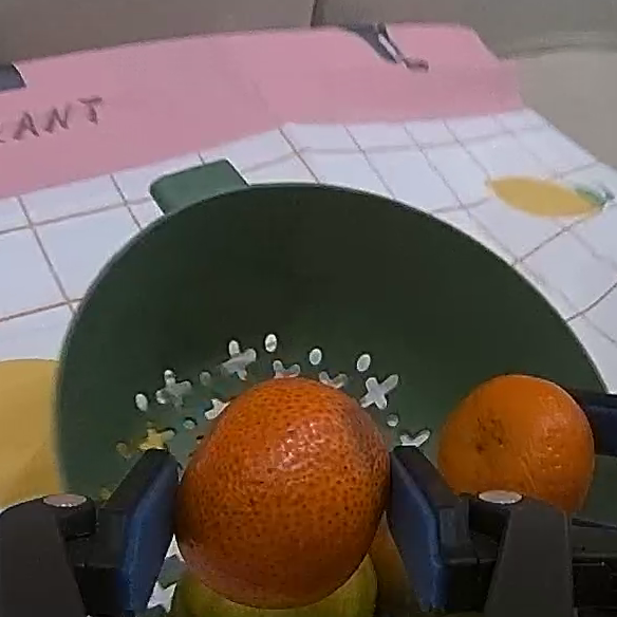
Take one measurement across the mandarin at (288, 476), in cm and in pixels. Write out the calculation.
Physical size ≈ 4.2 cm
Edge pixels: (244, 603), (321, 384)
Size in the image = √((321 − 244)² + (603 − 384)²) = 232 px
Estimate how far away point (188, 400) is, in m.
0.309
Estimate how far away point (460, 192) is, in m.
0.462
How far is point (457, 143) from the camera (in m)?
0.496
